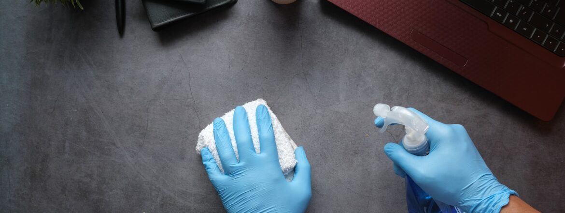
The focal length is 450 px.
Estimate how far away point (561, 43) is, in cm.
57.6
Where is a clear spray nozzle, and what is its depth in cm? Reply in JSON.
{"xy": [409, 124], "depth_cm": 50.6}
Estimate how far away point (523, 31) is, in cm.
57.6
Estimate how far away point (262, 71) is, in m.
0.629
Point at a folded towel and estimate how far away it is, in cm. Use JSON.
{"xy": [278, 138], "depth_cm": 59.3}
